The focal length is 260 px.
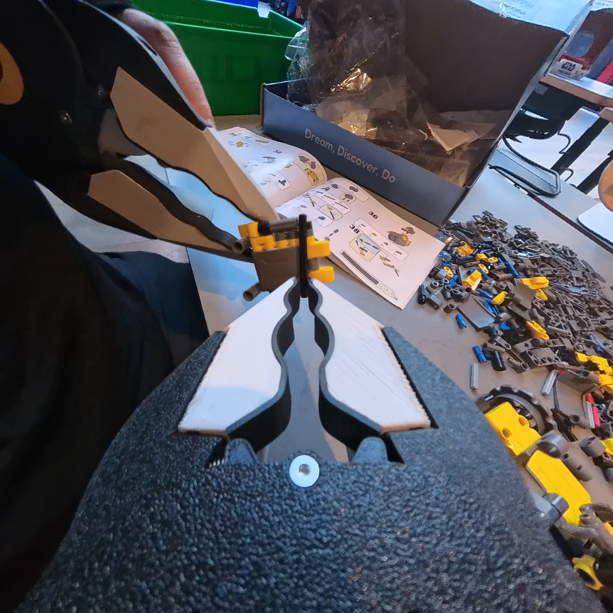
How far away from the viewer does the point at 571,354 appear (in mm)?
241

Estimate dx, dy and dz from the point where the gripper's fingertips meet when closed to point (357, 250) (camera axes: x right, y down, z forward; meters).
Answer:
(0.054, -0.046, 0.122)

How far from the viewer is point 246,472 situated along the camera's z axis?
0.168 feet

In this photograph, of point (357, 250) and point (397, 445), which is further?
point (357, 250)

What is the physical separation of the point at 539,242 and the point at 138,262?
57.4 centimetres

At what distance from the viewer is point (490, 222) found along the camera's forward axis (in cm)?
35.0

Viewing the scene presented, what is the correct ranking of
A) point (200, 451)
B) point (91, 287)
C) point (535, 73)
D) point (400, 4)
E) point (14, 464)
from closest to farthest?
point (200, 451)
point (14, 464)
point (91, 287)
point (535, 73)
point (400, 4)

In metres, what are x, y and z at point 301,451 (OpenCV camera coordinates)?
(-0.003, 0.089, 0.158)

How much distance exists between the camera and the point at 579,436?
7.84 inches

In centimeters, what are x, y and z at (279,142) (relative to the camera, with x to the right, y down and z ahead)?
(-4.3, -26.0, 40.7)

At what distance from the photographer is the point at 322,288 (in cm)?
12.3

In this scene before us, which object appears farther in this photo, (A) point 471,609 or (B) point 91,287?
(B) point 91,287

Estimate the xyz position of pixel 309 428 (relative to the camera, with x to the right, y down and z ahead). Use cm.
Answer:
(0.2, 8.0, 16.8)

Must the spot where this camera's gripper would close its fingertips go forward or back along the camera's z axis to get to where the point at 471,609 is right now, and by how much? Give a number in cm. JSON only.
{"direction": "back", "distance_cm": 11.6}

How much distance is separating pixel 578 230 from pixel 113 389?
0.64 m

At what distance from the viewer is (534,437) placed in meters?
0.15

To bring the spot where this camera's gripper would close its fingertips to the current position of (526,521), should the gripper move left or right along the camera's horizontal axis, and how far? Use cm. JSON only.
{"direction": "right", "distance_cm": 4.2}

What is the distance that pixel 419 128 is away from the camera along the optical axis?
1.038ft

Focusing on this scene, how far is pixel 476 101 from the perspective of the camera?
1.150 feet

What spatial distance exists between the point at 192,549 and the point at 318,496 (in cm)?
2.2

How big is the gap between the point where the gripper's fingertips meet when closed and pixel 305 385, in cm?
7.7

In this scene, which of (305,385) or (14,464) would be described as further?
(305,385)

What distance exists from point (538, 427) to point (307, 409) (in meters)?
0.15

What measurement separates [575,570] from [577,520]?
0.03m

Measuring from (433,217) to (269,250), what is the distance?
27.7 centimetres

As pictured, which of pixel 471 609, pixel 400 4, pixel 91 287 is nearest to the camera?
pixel 471 609

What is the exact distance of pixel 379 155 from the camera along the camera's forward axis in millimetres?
332
